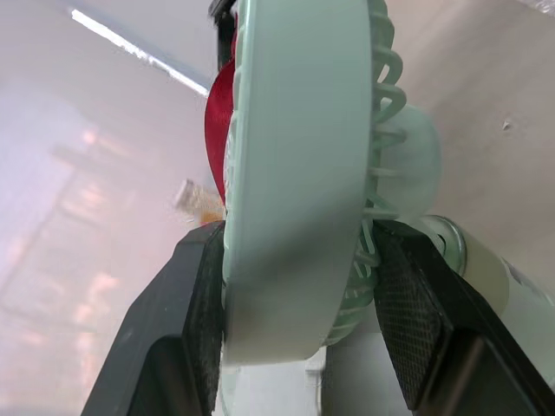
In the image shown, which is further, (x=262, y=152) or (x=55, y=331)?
(x=55, y=331)

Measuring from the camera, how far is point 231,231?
6.8 centimetres

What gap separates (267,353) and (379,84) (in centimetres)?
6.9

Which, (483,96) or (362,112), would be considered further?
(483,96)

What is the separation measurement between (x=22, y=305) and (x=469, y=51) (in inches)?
31.76

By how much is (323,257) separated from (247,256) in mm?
16

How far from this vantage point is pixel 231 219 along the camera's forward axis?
68 mm

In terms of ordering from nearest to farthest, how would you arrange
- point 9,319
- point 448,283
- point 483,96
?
point 448,283, point 483,96, point 9,319

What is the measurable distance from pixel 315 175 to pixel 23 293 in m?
0.771

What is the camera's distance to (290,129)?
67 millimetres

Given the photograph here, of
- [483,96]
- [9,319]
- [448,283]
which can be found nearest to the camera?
[448,283]

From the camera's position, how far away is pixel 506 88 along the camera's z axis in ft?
0.965

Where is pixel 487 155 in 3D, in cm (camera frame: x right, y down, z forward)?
(17.4, -4.4, 28.1)

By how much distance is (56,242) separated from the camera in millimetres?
726

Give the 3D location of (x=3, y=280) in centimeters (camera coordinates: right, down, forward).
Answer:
(-52.0, 13.6, 63.4)

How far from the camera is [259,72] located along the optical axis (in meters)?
0.066

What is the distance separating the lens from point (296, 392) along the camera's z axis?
0.728 ft

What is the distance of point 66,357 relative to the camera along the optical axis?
0.608 m

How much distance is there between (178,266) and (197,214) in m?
0.516

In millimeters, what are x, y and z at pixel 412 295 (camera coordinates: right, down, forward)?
(27, 17, 68)

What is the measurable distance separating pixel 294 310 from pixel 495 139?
0.281 m

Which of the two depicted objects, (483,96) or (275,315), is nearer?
(275,315)

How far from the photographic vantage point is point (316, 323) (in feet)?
0.263
